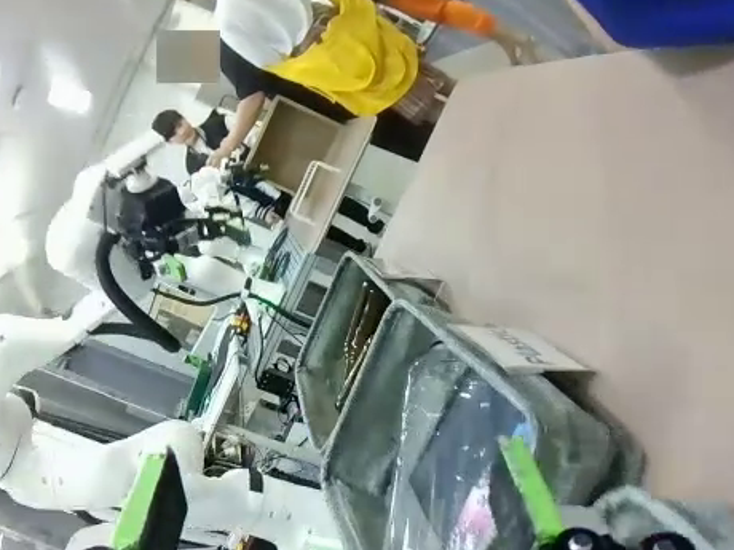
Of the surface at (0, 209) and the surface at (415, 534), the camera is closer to the surface at (415, 534).
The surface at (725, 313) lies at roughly 0.330 meters from the camera.
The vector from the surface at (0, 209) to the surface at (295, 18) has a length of 2.569 meters.
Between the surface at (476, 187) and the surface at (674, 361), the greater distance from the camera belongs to the surface at (476, 187).
